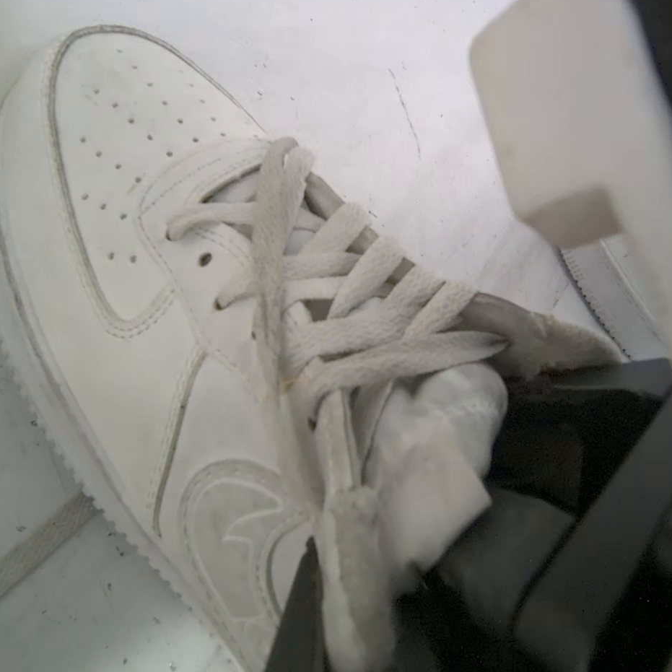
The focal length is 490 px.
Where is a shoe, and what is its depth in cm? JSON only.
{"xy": [261, 385], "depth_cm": 10.1}
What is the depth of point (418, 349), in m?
0.097
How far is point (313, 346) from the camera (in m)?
0.097
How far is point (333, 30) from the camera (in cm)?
28.2
